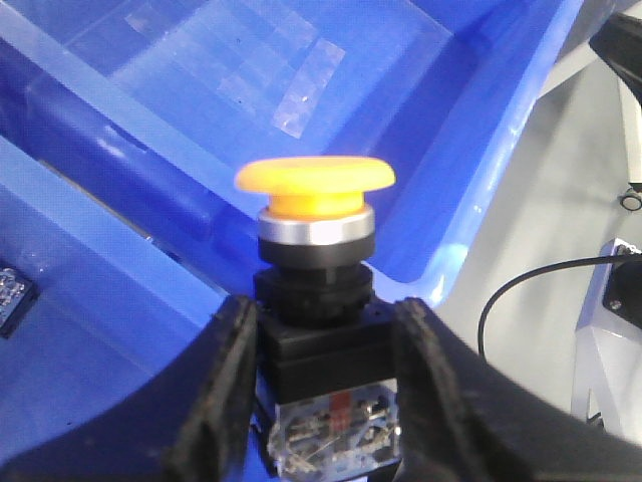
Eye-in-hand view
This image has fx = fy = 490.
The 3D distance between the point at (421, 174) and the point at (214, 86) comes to 19.4 cm.
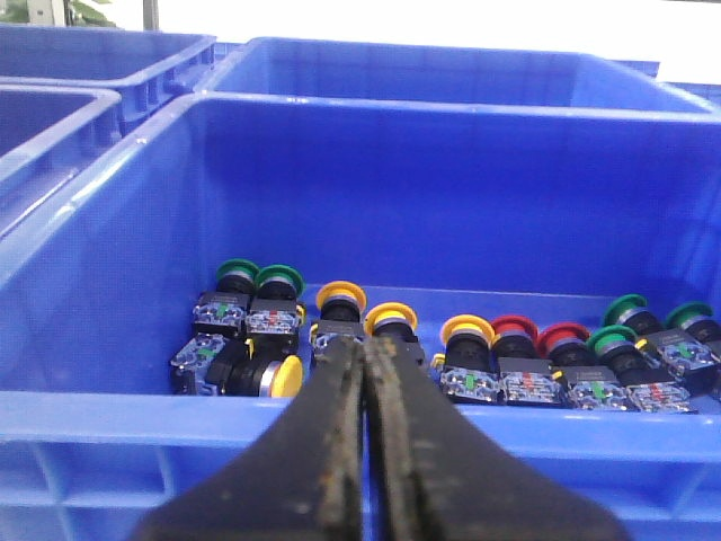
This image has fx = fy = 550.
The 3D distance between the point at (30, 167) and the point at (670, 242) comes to 46.5 cm.
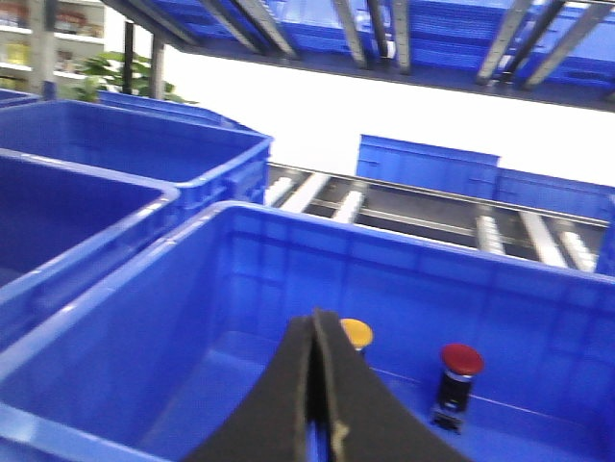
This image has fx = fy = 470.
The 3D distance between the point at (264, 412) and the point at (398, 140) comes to 110.5 cm.
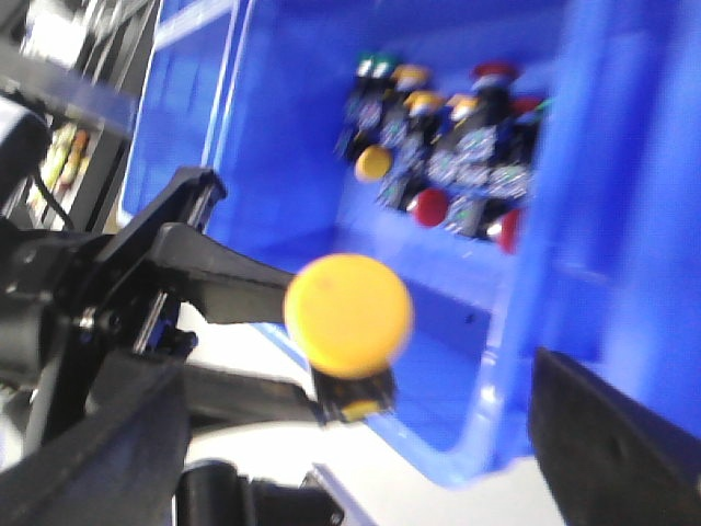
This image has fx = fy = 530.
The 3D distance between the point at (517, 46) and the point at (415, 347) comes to 25.0 cm.
